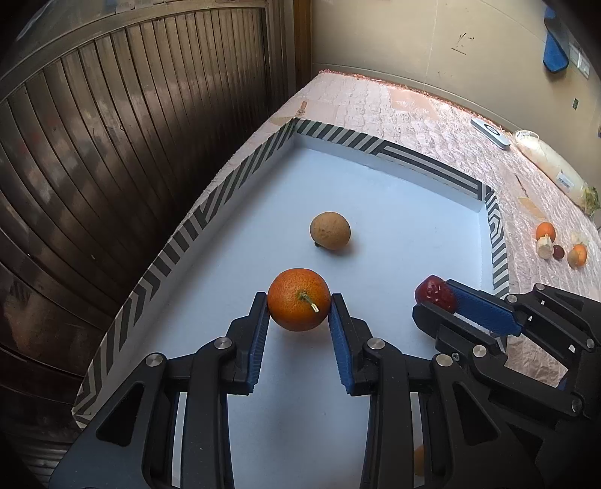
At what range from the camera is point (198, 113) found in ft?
0.999

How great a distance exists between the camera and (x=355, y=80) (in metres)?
0.424

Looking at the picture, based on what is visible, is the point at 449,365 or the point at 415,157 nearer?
the point at 449,365

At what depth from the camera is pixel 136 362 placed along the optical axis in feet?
0.393

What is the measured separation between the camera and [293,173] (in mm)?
219

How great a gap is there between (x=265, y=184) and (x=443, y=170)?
17.4 cm

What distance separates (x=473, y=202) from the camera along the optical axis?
187 mm

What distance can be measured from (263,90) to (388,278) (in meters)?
0.544

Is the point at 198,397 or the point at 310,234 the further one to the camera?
the point at 310,234

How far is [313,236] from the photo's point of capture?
6.28 inches

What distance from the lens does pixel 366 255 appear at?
0.167 meters

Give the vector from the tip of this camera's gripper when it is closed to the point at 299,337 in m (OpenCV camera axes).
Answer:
(0.002, 0.022, 0.005)

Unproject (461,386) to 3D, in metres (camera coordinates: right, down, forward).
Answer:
(0.054, 0.046, 0.051)

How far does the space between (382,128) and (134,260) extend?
1.291 ft

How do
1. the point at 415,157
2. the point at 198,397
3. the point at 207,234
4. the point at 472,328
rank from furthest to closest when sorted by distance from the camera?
the point at 415,157 > the point at 207,234 > the point at 472,328 > the point at 198,397

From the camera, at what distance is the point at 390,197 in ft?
0.661

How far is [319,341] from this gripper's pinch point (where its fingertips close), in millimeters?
28

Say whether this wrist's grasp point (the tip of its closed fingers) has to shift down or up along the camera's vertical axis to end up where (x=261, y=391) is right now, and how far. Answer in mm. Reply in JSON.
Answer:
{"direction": "down", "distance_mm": 51}

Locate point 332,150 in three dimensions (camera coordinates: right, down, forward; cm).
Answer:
(3.7, -10.1, 23.0)

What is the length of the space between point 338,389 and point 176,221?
1.089ft

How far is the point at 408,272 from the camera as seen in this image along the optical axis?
0.158 meters

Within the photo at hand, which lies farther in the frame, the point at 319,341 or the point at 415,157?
the point at 415,157

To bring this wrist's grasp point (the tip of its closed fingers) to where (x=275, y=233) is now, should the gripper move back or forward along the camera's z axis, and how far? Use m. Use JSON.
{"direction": "forward", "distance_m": 0.049}

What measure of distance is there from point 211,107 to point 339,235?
0.341 metres

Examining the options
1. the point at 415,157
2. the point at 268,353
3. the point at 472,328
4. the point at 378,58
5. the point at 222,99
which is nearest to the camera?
the point at 472,328

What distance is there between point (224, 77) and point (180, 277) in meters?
0.377

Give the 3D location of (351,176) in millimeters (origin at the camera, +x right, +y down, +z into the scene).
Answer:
(54, -68, 217)
